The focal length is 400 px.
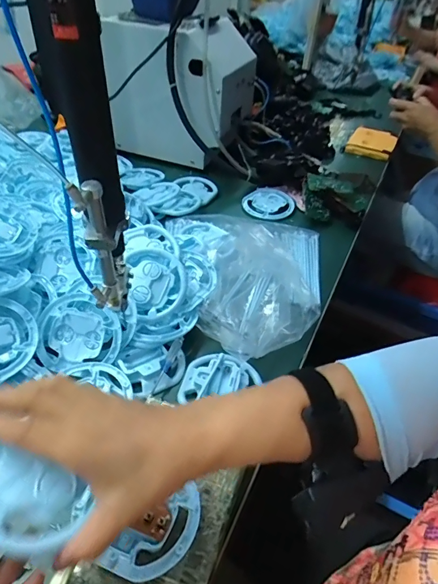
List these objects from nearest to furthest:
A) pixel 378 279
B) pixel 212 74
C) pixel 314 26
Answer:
pixel 212 74, pixel 378 279, pixel 314 26

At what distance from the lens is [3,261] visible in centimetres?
50.4

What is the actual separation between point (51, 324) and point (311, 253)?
0.457 m

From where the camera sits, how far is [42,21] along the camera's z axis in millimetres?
253

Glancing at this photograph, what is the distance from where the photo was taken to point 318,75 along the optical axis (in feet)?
4.796

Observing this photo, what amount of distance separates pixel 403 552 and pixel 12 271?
50.0 centimetres

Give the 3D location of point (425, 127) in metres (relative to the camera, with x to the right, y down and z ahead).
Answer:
(0.508, -0.405, 0.977)

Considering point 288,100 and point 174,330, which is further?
point 288,100

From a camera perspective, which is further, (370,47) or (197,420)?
(370,47)

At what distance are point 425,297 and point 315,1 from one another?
1.108 meters

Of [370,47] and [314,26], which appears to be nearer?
[314,26]

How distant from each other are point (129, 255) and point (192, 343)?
153mm

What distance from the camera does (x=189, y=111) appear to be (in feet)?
2.683

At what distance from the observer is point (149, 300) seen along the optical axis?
52.9cm

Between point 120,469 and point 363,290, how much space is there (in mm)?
1103

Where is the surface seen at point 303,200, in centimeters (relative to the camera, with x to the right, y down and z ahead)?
(17.3, -18.9, 81.8)

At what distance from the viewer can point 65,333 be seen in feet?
1.628

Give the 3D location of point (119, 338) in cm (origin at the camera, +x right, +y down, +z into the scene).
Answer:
(-12.4, 5.8, 49.5)

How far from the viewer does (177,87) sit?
2.601 feet

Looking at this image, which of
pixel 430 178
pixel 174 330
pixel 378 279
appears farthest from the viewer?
pixel 378 279

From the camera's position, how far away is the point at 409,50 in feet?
6.870

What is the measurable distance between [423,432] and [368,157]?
0.956 meters

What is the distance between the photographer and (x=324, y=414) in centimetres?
28.5
